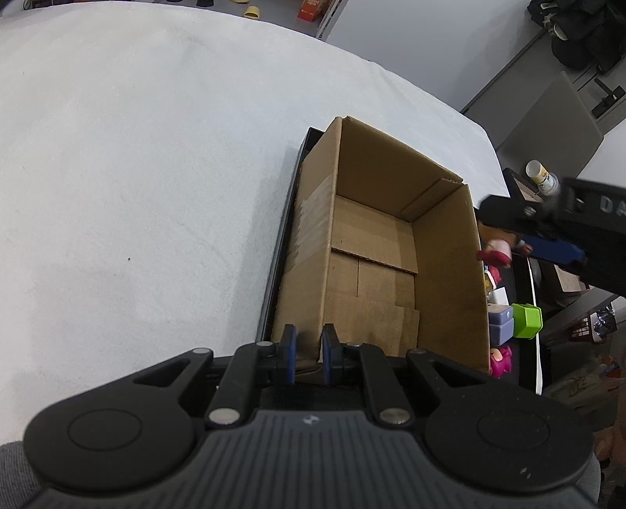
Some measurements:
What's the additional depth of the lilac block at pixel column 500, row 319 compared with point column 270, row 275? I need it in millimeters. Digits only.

50

